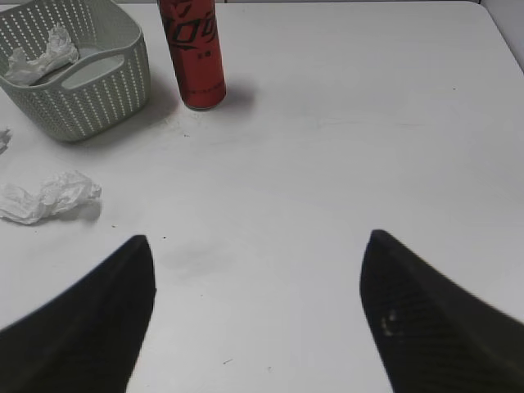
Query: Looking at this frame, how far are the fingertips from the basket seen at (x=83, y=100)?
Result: 14.1 inches
